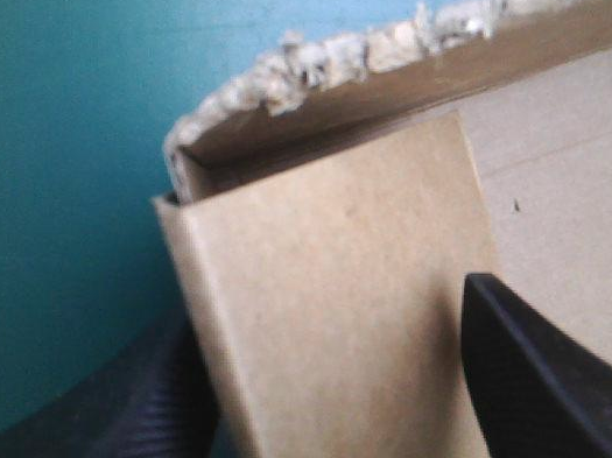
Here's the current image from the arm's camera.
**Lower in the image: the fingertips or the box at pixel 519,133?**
The fingertips are lower in the image.

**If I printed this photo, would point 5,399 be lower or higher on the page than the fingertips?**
In the photo, point 5,399 appears lower than the fingertips.

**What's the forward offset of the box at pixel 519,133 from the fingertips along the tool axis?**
The box at pixel 519,133: 2.9 in.

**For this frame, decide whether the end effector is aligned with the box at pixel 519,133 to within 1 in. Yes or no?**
no

